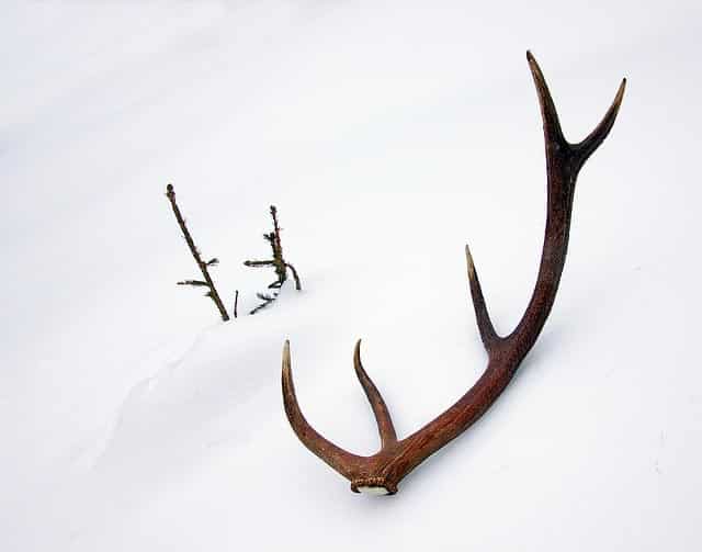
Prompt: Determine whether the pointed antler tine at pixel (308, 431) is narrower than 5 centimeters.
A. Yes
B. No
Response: A.

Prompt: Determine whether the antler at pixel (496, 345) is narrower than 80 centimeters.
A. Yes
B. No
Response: A.

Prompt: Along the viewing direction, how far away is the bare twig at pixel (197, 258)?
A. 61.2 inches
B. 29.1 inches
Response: A.

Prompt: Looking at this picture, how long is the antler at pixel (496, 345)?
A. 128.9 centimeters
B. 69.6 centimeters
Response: B.

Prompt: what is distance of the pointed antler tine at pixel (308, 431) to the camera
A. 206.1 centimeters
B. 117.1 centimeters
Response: B.

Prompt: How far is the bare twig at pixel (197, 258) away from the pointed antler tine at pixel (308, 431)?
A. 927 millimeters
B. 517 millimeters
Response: B.

